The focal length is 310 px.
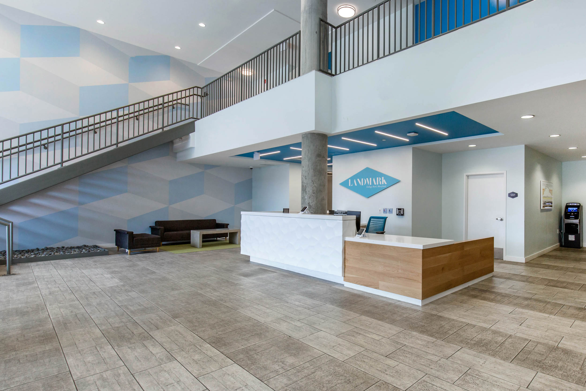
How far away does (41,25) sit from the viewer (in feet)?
29.3

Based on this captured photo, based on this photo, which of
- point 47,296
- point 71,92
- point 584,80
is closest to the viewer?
point 584,80

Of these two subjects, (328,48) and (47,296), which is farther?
(328,48)

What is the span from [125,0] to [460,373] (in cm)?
1042

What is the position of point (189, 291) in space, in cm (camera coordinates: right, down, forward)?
(-159, 148, 478)

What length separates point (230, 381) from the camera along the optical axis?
234 centimetres

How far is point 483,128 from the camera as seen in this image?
247 inches

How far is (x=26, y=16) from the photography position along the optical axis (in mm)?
8711

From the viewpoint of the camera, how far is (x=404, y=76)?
5055 millimetres

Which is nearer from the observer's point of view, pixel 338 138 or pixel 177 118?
pixel 338 138

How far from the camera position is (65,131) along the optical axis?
9078 mm

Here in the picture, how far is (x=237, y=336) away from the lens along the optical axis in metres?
3.16

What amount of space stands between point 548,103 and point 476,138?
279 cm

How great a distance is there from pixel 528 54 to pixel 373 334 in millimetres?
3795

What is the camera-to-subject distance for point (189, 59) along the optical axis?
11.7m

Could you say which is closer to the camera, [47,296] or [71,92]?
[47,296]

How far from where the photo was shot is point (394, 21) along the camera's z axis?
5.80m

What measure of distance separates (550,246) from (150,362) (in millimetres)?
11374

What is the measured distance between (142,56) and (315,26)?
737 cm

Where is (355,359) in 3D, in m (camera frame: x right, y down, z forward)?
(0.54, 1.42, 2.69)

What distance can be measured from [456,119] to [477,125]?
2.43 ft

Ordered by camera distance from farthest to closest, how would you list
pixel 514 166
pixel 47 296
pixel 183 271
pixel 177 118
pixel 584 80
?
pixel 177 118 → pixel 514 166 → pixel 183 271 → pixel 47 296 → pixel 584 80

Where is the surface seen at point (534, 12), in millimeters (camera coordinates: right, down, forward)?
(2896, -2196, 3734)
